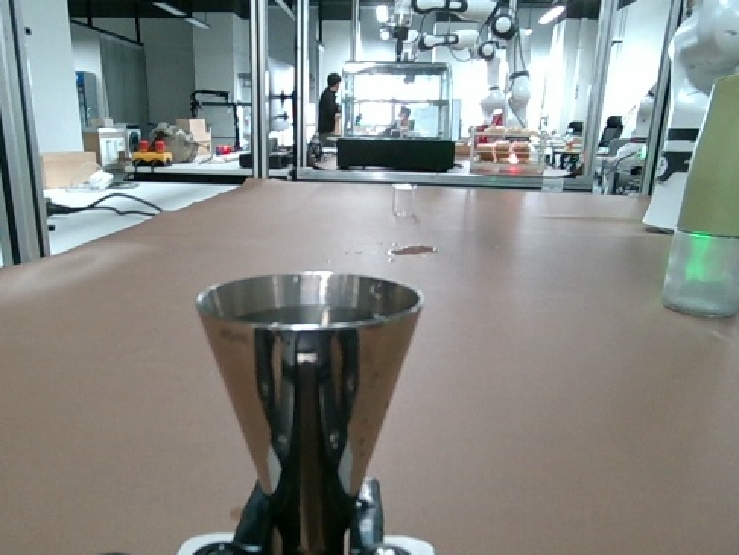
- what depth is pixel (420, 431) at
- Looks like 14.2 in.
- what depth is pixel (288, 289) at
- Looks like 5.4 in.
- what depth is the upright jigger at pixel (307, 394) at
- Looks like 4.0 in.
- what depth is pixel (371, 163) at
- Looks like 96.3 in.
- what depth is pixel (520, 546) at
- Looks like 10.3 in.
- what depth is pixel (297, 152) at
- Looks like 97.0 in.
